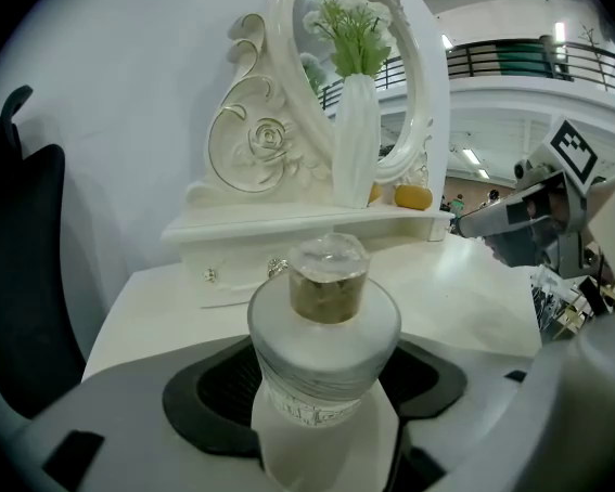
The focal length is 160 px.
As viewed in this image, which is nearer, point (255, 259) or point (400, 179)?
point (255, 259)

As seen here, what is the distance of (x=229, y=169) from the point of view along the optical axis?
0.689ft

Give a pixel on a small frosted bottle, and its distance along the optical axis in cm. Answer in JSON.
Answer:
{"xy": [323, 340], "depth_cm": 6.5}

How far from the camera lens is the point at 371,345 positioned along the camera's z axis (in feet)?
0.211

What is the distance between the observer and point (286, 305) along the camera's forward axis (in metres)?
0.080

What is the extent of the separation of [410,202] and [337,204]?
0.239 metres

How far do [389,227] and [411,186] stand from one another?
0.122 metres

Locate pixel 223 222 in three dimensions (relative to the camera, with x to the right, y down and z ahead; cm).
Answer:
(-7.1, -2.0, 13.2)

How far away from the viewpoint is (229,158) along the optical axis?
204 mm

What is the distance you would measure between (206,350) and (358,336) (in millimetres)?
80

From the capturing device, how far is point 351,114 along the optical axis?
0.190 metres

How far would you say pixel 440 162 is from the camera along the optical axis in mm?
582

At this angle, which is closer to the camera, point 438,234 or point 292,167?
point 292,167

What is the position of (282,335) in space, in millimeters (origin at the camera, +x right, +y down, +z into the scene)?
(-12, 40, 68)

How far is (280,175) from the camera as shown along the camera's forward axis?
0.252 metres

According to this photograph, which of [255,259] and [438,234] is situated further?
[438,234]

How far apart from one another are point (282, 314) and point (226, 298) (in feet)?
0.355

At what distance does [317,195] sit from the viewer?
0.298 metres
